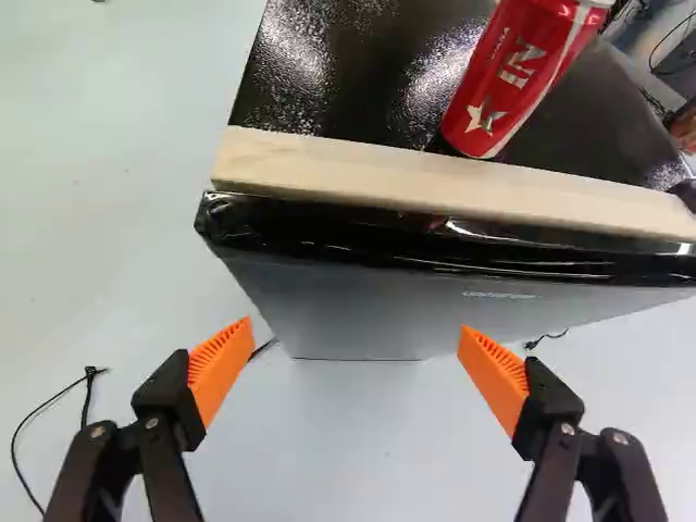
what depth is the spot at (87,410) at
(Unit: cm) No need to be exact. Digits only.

69

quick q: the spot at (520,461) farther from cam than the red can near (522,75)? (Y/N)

Y

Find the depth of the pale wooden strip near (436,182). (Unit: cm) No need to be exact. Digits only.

21

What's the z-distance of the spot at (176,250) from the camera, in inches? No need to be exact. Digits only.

36

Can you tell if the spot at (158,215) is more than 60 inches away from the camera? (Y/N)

N

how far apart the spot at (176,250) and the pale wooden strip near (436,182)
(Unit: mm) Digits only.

987

